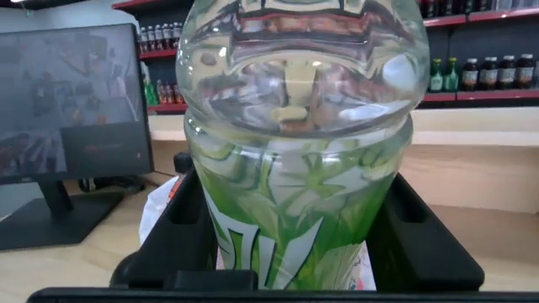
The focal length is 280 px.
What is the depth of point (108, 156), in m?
0.525
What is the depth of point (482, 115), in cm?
43.0
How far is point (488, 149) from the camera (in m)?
0.454
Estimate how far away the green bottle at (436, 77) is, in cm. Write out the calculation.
Actual size ≈ 19.4 cm
Endpoints: (435, 92), (438, 59)
Size in pixels = √((438 − 435)² + (92 − 59)²) = 33 px
Distance = focal length × actual size / size in pixels = 280 × 19.4 / 33 = 164.6 cm
